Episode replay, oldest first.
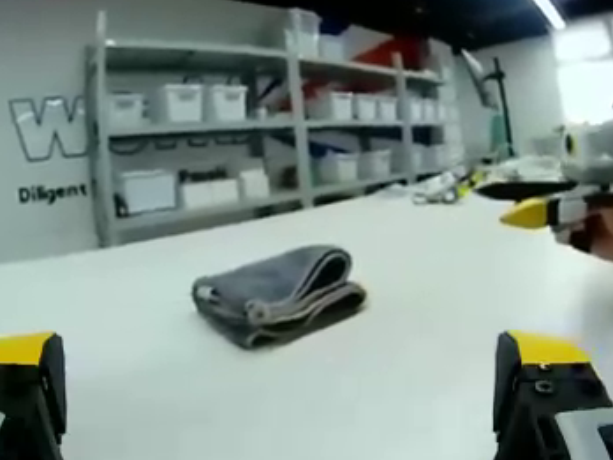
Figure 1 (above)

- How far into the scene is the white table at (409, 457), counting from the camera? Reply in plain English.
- Its depth is about 0.22 m.
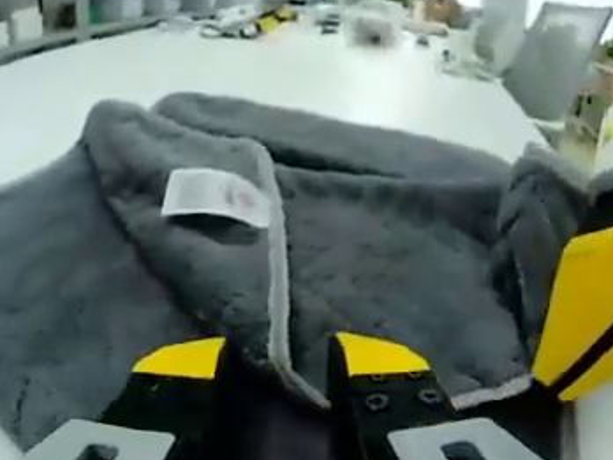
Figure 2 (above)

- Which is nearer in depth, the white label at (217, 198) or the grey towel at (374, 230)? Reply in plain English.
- The white label, I think.
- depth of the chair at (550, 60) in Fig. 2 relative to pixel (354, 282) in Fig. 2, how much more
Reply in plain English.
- Around 0.68 m, I think.
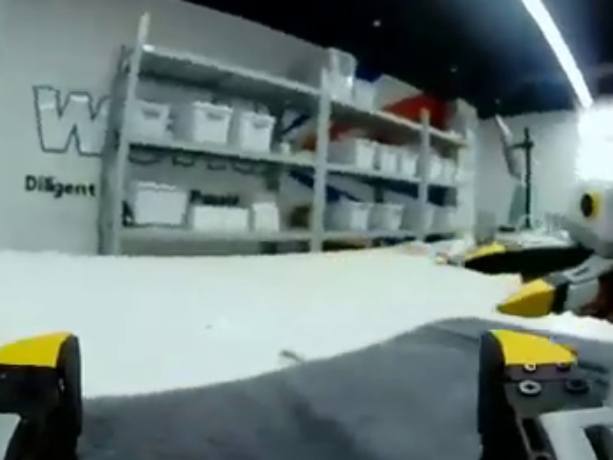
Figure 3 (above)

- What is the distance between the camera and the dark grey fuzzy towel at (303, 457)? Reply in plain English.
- I'd say 0.25 m.
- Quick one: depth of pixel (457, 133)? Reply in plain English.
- Roughly 4.95 m.
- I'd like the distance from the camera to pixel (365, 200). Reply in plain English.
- Roughly 4.25 m from the viewpoint.
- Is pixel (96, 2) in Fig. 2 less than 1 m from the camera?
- No.
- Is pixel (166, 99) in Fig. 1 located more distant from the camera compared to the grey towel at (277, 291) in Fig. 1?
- Yes.
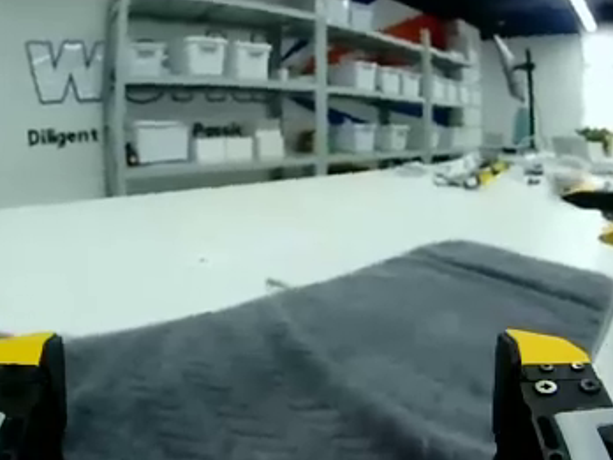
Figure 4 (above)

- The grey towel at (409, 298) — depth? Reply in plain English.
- The depth is 0.42 m.
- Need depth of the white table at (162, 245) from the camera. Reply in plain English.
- I'd estimate 0.59 m.
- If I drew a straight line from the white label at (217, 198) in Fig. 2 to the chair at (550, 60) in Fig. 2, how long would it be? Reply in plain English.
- The distance is about 1.12 m.
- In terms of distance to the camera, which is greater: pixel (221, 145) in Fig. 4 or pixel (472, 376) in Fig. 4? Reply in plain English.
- I think pixel (221, 145) in Fig. 4.
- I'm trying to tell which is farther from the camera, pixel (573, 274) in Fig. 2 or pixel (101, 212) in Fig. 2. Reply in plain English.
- Looks like pixel (101, 212) in Fig. 2.
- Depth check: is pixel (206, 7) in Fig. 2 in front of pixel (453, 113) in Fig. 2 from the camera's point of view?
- No.
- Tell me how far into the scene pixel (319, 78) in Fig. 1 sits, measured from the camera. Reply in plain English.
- 3.61 m or so.
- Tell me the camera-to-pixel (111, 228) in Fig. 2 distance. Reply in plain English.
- Its depth is about 0.18 m.
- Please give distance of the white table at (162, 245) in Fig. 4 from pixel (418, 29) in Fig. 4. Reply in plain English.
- Just about 4.91 m.
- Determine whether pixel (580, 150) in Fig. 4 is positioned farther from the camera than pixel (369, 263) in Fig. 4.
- Yes.
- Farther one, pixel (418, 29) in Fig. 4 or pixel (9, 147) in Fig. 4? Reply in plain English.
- My answer is pixel (418, 29) in Fig. 4.
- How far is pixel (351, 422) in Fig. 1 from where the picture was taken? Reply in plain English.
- That's 0.27 m.
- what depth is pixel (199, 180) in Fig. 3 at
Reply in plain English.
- I'd say 2.87 m.
